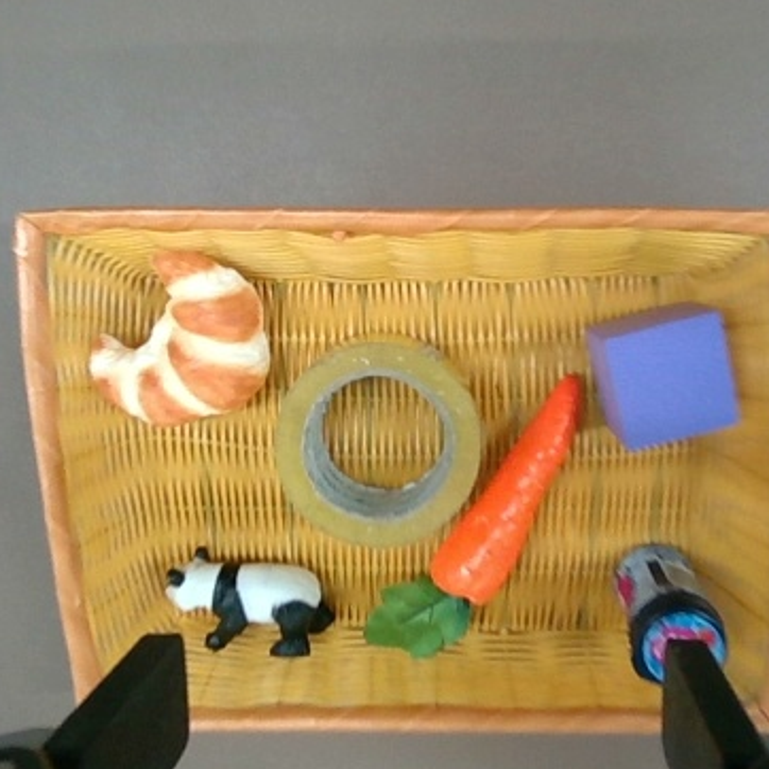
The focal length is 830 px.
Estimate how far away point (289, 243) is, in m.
0.43
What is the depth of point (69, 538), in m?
0.44
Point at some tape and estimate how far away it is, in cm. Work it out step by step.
Location: (364, 515)
Opposite edges: (379, 340), (379, 547)
Apparent size = 547 - 340 = 207 px
Real size ≈ 11.2 cm
Depth = focal length * real size / apparent size = 830 * 11.2 / 207 = 44.9 cm
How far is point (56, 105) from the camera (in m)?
0.46
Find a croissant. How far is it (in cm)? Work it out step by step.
Location: (202, 362)
Opposite edges: (141, 419), (239, 275)
Apparent size = sqrt((239 - 141)^2 + (419 - 275)^2) = 174 px
Real size ≈ 9.4 cm
Depth = focal length * real size / apparent size = 830 * 9.4 / 174 = 44.8 cm
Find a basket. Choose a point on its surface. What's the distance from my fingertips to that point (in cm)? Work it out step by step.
Where the fingertips would meet: pixel (424, 687), depth ≈ 16.4 cm
Basket: pixel (496, 287), depth ≈ 47.1 cm
Ahead = object depth - fingertip depth = 47.1 - 16.4 = 30.7 cm
Right of the fingertips ≈ 2.2 cm
Down from the fingertips ≈ -11.3 cm
Straight-line distance = sqrt(ahead^2 + right^2 + down^2) = sqrt(30.7^2 + 2.2^2 + (-11.3)^2) = 32.8 cm
